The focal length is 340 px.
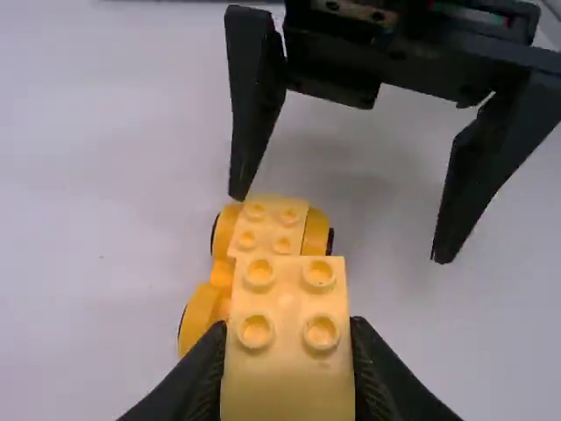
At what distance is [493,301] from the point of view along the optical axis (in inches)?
7.18

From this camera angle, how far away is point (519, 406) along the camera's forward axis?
153 mm

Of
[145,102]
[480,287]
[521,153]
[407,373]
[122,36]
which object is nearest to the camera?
[407,373]

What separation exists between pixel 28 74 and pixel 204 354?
0.337m

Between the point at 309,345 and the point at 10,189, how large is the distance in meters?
0.235

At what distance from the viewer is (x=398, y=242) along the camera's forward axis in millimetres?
202

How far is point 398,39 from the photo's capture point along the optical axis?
5.18 inches

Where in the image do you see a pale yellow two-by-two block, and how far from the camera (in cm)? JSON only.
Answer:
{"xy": [285, 386], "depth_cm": 8.0}

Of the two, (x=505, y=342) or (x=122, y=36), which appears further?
(x=122, y=36)

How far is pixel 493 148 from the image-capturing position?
0.129 meters

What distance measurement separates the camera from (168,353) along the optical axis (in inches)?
6.42

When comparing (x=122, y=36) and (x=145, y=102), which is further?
(x=122, y=36)

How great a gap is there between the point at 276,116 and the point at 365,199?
0.262 feet

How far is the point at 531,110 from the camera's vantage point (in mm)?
123

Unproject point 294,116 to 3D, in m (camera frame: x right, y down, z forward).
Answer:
(0.005, -0.076, 0.267)

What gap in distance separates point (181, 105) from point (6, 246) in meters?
0.151

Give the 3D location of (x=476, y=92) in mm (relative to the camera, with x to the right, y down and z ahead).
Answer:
(82, -53, 147)

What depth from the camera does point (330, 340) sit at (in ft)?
0.279
